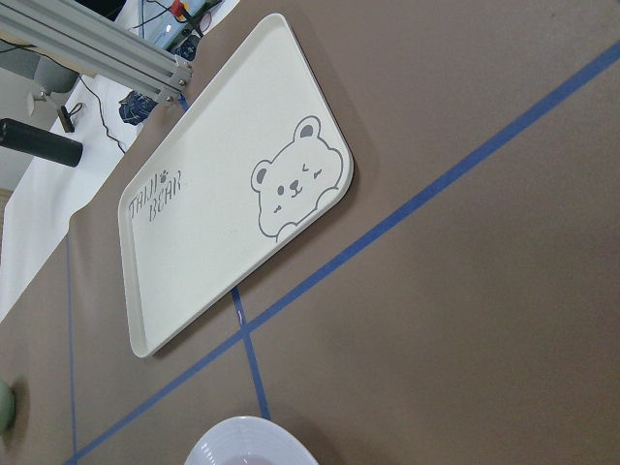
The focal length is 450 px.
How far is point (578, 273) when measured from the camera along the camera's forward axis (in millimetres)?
258

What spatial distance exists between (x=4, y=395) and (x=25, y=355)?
0.08 m

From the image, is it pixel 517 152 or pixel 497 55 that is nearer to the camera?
pixel 517 152

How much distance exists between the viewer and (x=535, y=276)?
27.4cm

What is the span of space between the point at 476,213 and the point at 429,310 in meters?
0.07

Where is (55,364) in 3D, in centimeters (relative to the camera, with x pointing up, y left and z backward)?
(-22.2, 42.5, -74.3)

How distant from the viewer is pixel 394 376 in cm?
32.4

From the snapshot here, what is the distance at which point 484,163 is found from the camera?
0.31 m

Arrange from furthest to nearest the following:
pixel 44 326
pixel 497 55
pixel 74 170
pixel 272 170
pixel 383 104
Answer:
pixel 74 170 → pixel 44 326 → pixel 272 170 → pixel 383 104 → pixel 497 55

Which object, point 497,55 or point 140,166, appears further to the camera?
point 140,166

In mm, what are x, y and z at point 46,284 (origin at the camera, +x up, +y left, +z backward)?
(-101, 505, -852)

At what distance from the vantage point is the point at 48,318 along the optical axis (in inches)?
31.69

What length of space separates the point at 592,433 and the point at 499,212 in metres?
0.14

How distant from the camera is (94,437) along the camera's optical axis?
60.8 cm

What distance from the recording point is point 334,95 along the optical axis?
0.42m

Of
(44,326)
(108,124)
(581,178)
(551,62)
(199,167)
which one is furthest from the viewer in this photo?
(108,124)

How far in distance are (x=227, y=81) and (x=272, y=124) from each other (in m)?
0.12

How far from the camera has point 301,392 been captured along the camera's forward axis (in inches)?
14.88

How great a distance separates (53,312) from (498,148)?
79.0 centimetres

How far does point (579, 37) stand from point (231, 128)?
36.2cm

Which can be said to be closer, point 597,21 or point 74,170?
point 597,21

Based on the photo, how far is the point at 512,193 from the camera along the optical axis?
0.961 feet

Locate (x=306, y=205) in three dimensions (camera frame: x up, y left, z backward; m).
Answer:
(0.024, 0.004, -0.417)
